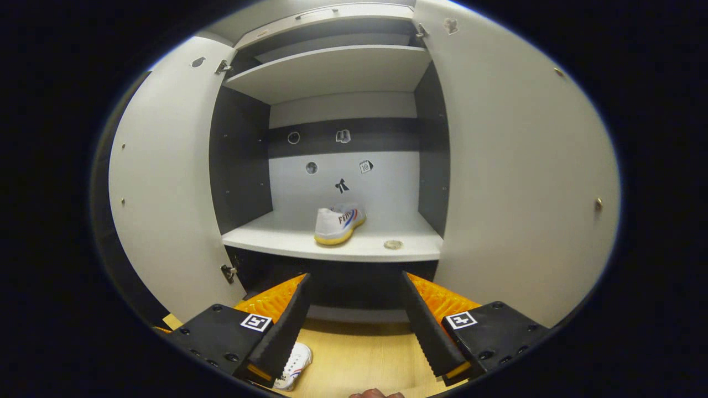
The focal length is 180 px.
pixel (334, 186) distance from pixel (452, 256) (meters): 0.408
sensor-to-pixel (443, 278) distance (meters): 0.250
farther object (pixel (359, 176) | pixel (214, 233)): pixel (359, 176)
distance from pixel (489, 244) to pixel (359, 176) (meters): 0.428
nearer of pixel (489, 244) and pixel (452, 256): pixel (489, 244)
